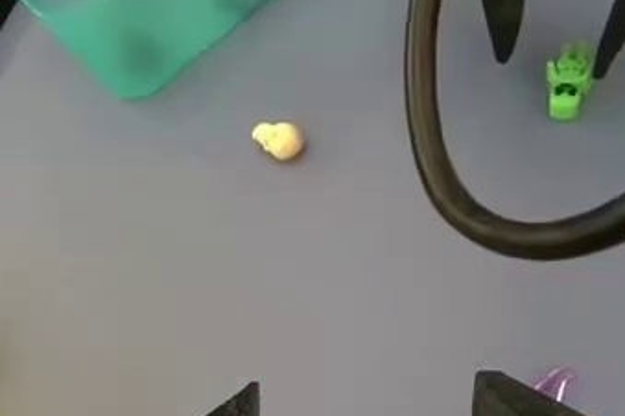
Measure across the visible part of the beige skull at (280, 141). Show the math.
Physical span: about 2.4 cm
Edges: (253, 141), (305, 141)
Span in the image = 305 - 253 = 52 px
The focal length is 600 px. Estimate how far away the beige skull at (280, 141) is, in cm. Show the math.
Distance = focal length * physical span / span in the image = 600 * 2.4 / 52 = 27.7 cm
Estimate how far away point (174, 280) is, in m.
0.268
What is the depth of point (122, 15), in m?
0.278
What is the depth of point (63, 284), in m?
0.286
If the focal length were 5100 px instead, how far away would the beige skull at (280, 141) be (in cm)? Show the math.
Distance = focal length * physical span / span in the image = 5100 * 2.4 / 52 = 235.4 cm
